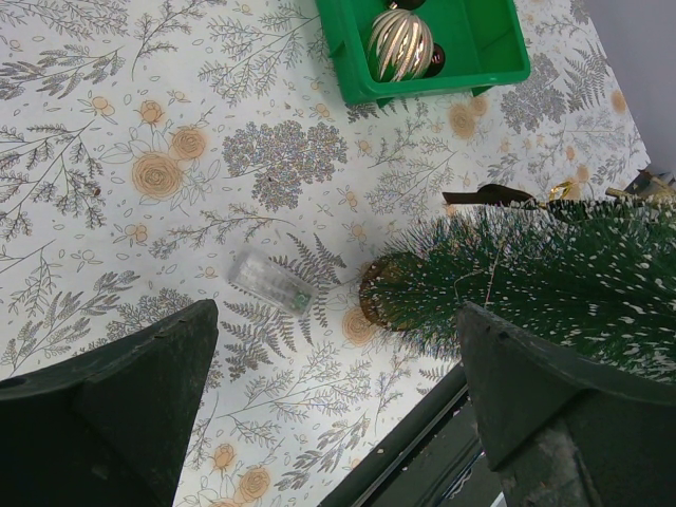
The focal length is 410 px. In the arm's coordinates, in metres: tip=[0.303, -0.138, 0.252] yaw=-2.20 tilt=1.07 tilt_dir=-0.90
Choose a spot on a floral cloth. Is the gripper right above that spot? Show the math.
Floral cloth: pixel (176, 132)
Where the gripper would land: (215, 313)
Error right in the image ≈ -0.043 m
Error up in the image ≈ 0.157 m
Image right, in the arm's axes = (cos(yaw), sin(yaw)) = (cos(-2.20), sin(-2.20)) = (-0.589, -0.808)
Image up, in the arm's axes = (-sin(yaw), cos(yaw)) = (0.808, -0.589)
Move = error right × image right + error up × image up = -0.043 × (-0.589, -0.808) + 0.157 × (0.808, -0.589) = (0.152, -0.058) m
Goal = tip + move = (0.303, -0.138) + (0.152, -0.058) = (0.455, -0.196) m
Length of the move = √(0.152² + (-0.058)²) = 0.163 m
Lined up (within 0.02 m)? 0.163 ≥ 0.02, so no
